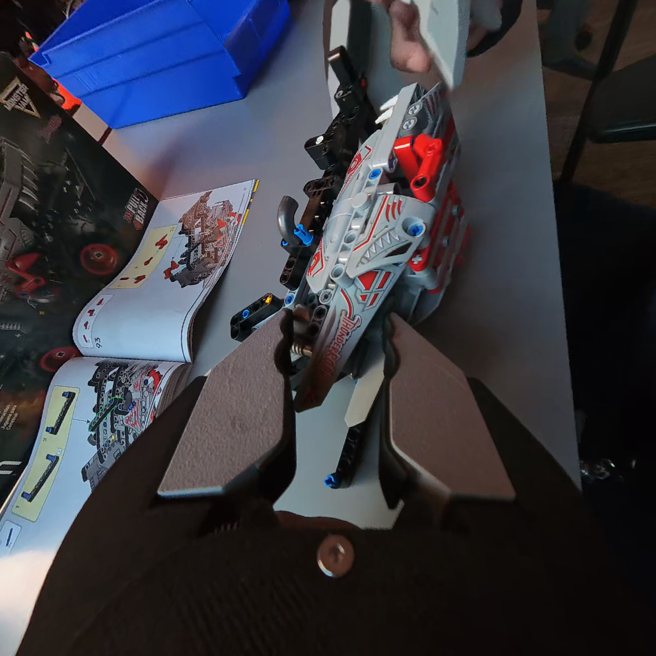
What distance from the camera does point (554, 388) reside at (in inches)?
5.61

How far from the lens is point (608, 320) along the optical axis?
7.63 inches

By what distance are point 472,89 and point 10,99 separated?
14.13 inches

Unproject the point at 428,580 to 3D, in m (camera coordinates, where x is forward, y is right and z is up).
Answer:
(0.044, 0.016, -0.039)

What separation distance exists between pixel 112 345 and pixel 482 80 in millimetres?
377

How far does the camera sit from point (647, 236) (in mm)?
235

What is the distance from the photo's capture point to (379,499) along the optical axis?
14.9cm

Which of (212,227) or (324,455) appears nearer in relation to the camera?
(324,455)

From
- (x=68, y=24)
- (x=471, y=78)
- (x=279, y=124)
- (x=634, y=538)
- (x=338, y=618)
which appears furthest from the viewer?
(x=68, y=24)

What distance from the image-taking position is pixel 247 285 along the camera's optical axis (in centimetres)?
25.1

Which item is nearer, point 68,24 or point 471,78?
point 471,78

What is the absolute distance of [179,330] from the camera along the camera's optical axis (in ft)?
0.764

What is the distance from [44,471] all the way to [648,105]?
1.772ft

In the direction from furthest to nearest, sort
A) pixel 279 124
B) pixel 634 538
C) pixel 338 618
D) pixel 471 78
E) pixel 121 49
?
1. pixel 121 49
2. pixel 279 124
3. pixel 471 78
4. pixel 634 538
5. pixel 338 618

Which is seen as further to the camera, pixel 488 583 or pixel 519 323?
pixel 519 323

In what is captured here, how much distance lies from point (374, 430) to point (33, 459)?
0.885 feet

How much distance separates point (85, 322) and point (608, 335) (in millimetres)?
393

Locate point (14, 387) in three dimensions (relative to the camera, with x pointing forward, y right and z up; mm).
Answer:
(238, -236, -46)

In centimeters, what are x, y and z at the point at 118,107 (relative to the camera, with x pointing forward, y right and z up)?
(46.7, -29.9, 31.4)

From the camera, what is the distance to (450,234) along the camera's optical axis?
149 millimetres

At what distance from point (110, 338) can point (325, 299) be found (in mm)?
220

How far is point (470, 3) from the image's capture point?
15.0 cm

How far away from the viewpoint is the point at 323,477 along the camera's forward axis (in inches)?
6.42
